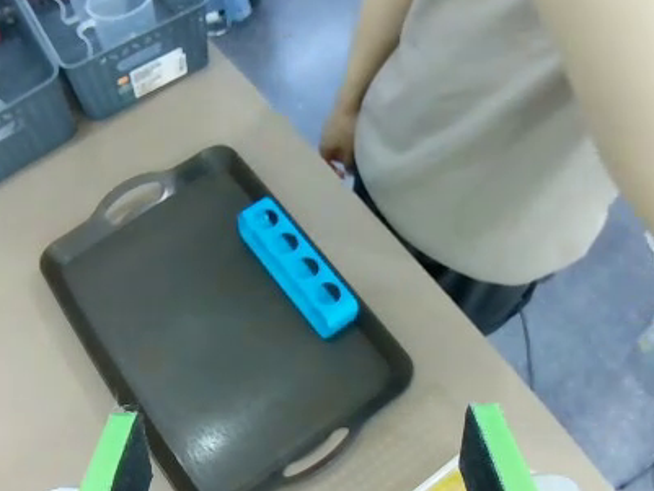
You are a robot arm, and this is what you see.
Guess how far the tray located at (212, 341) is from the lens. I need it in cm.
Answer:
65.6
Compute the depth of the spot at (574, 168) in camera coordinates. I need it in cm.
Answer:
57.7
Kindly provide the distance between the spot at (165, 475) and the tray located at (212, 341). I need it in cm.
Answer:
16.2
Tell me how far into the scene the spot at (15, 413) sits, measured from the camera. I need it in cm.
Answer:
60.4
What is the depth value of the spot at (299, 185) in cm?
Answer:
75.9
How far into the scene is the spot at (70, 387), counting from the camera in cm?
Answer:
62.5
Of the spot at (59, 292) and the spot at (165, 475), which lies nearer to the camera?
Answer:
spot at (165, 475)
